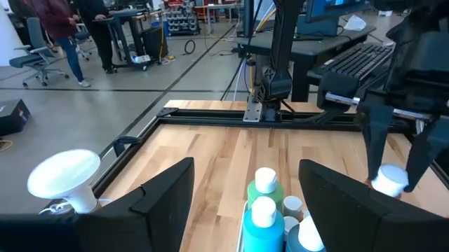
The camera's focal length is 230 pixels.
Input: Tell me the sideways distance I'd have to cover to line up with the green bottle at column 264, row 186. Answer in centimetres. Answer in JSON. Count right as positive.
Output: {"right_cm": 3.7}
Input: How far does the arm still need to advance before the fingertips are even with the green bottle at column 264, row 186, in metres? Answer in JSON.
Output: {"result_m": 0.150}
